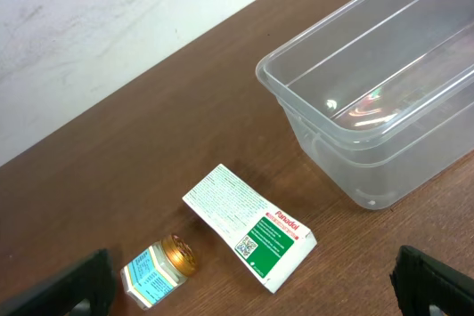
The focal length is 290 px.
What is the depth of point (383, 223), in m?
0.220
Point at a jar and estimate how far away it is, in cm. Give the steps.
Pixel: (161, 268)
Edge pixels: (143, 251), (172, 290)
Apparent size = √((172 - 143)² + (290 - 251)²) = 49 px
Real size ≈ 3.8 cm
Depth = focal length · real size / apparent size = 290 · 3.8 / 49 = 22.5 cm
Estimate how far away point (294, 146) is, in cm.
30.3
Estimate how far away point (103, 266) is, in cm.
8.9
